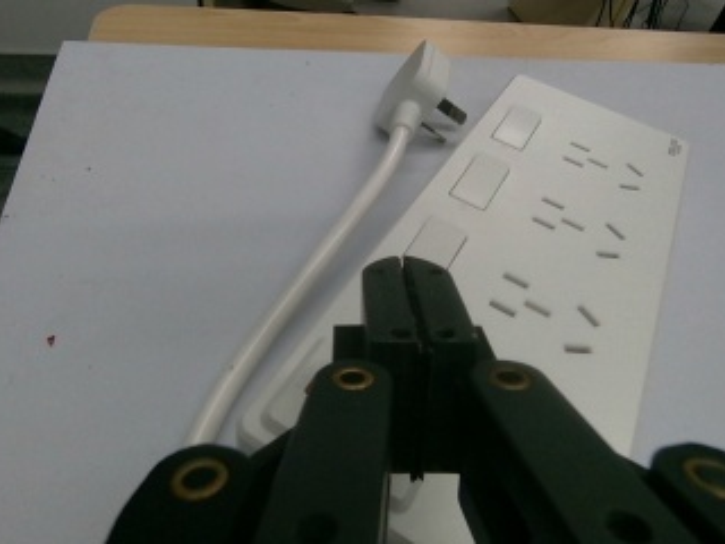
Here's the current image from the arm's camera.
Input: Could you estimate how far the square switch at (436, 243) is from the camera? [cm] Tell me briefly.
Output: Close to 15.7 centimeters.
Input: Estimate the true distance between the square switch at (436, 243) and the power strip at (551, 239). [cm] Tell me briefly.
Output: 4.2 centimeters or so.
Input: What distance is there between the surface at (556, 264) and the surface at (698, 193)? [cm] Tell me briefly.
Output: They're about 13.6 centimeters apart.
Input: Less than 8.7 centimeters from the camera: is that where the power strip at (551, 239) is? True or false?
Output: False.
